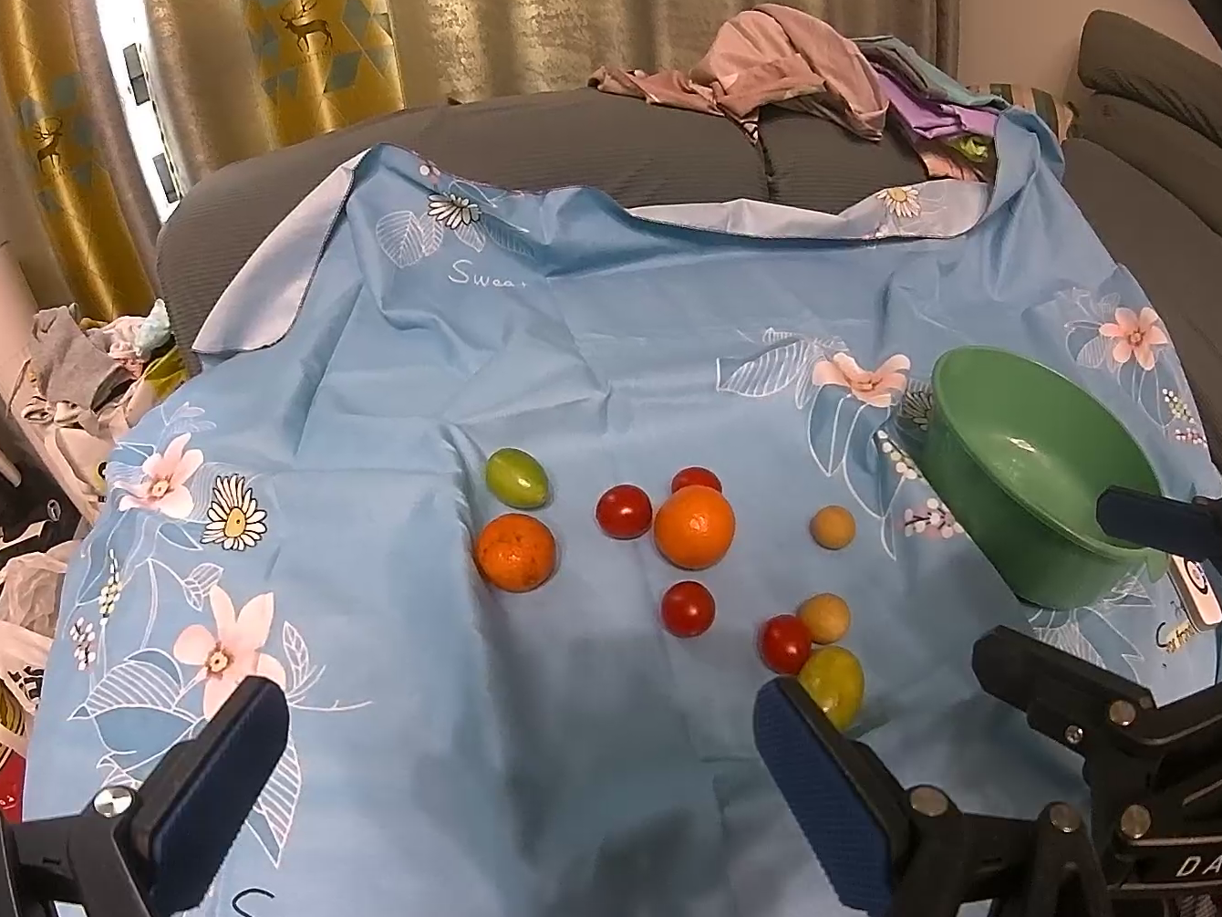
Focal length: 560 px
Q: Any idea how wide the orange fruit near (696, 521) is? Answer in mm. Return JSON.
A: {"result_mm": 42}
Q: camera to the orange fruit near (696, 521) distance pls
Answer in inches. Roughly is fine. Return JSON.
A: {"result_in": 11}
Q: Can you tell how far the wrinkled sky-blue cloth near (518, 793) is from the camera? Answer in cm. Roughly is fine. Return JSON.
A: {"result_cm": 21}
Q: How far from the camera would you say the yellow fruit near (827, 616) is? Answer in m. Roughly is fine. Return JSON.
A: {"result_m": 0.25}
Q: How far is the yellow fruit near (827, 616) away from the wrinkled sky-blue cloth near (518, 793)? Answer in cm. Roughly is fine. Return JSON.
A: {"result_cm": 17}
